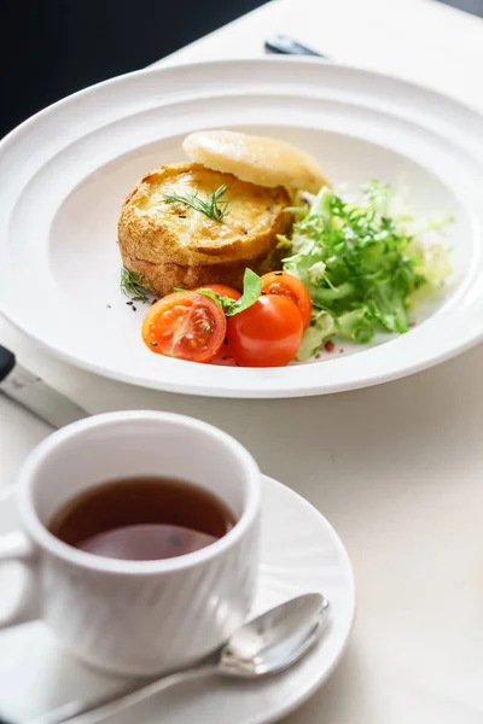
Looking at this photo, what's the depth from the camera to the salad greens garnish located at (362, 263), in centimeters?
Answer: about 72.2 cm
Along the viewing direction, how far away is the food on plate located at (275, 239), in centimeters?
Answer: about 73.7 cm
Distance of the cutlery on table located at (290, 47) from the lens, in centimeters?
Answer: about 87.3 cm
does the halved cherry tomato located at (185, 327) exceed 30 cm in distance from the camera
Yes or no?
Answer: yes
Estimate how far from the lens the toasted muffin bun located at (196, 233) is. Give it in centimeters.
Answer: about 71.4 cm
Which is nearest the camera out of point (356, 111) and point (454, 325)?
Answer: point (454, 325)
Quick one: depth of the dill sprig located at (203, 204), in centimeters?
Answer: about 72.0 cm
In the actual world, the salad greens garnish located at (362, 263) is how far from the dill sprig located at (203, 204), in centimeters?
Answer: about 8.8 cm
